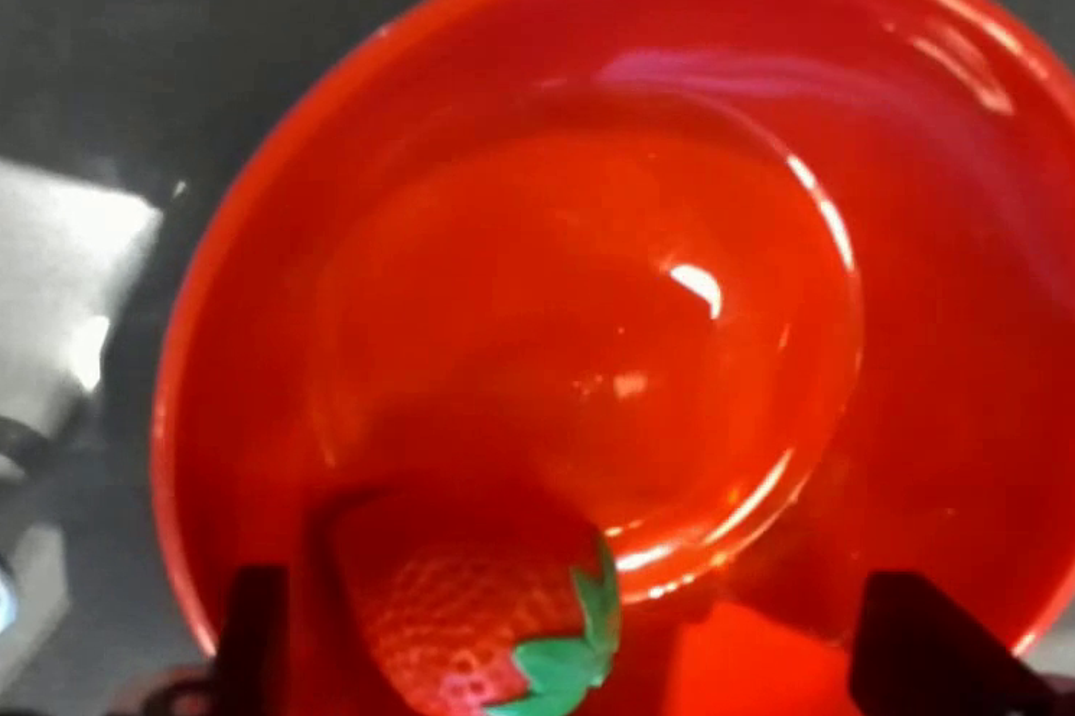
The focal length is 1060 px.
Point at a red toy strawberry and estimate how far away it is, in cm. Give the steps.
Pixel: (469, 614)
Edges: (345, 622), (619, 599)
Span in the image = sqrt((619 - 345)**2 + (622 - 599)**2) = 275 px
Actual span ~ 4.6 cm
Depth = focal length * actual span / span in the image = 1060 * 4.6 / 275 = 17.7 cm
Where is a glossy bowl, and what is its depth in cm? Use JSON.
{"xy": [989, 354], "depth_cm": 17.1}
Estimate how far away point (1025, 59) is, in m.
0.138
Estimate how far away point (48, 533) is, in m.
0.200
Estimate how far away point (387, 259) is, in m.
0.182
